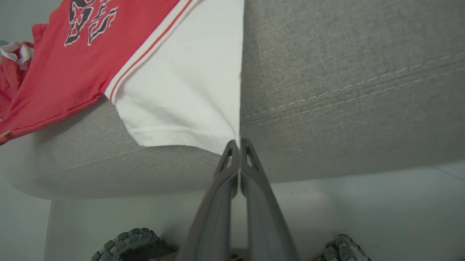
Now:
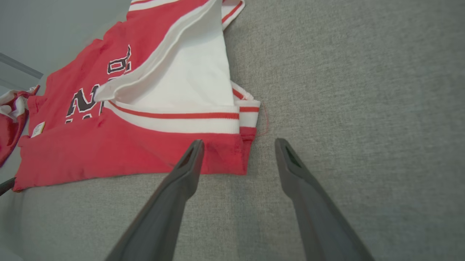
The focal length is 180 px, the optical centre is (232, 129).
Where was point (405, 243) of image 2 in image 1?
out of view
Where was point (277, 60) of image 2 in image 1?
out of view
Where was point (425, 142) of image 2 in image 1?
out of view
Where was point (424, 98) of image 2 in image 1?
out of view
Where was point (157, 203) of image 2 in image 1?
on the gripper
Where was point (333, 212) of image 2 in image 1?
on the gripper
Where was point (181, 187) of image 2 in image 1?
on the gripper
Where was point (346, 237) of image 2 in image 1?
on the gripper
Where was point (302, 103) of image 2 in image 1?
out of view
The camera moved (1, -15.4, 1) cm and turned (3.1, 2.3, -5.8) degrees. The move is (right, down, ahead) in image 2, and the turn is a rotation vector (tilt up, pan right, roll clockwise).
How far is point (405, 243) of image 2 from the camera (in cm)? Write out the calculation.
In image 1: out of view, so can't triangulate
Estimated depth: about 8.0 cm
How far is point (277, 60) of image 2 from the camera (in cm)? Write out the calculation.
In image 1: out of view, so can't triangulate
Estimated depth: about 13.3 cm
